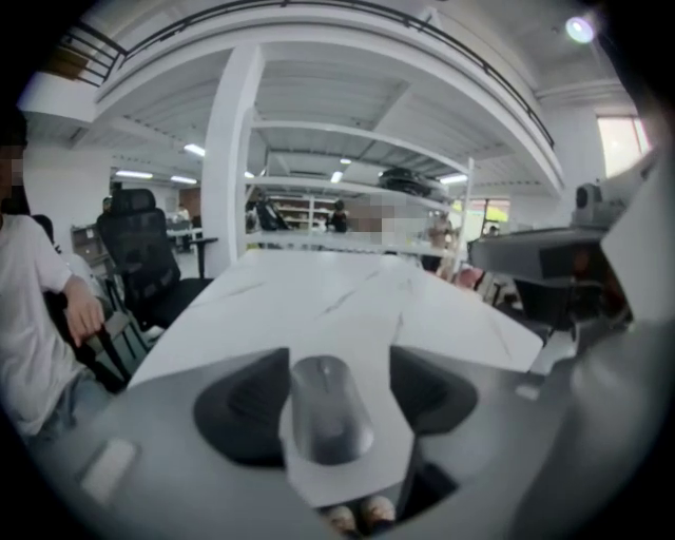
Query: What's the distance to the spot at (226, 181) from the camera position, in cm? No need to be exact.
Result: 82 cm
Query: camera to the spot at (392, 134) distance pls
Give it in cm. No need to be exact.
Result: 219 cm
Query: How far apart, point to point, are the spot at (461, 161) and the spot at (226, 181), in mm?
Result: 3829 mm
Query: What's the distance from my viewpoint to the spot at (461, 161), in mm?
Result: 2311 mm
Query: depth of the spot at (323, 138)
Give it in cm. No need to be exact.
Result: 103 cm
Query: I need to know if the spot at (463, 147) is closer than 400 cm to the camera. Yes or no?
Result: Yes
